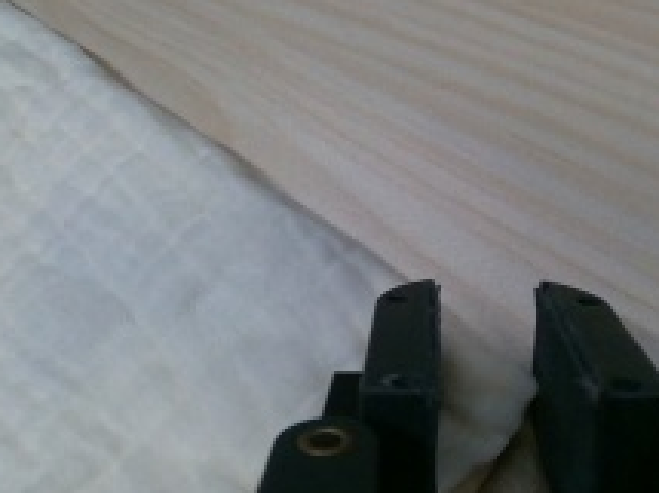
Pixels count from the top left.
Of the point at column 78, row 375 and the point at column 599, row 335, the lower depth value goes to the point at column 599, row 335.
Of the cloth @ column 32, row 274 and the point at column 160, row 454, the more remote from the camera is the cloth @ column 32, row 274.
The camera is separated from the point at column 29, row 295 by 14.5 centimetres.
distance from the point at column 29, row 417 to the cloth @ column 32, row 274 is roughly 3.2 centimetres
The scene depth at the point at column 29, row 417 is 13.1 centimetres.
The depth of the point at column 568, row 87 is 13.7 centimetres.
The point at column 586, row 234 lies at roughly 11.9 centimetres from the camera.
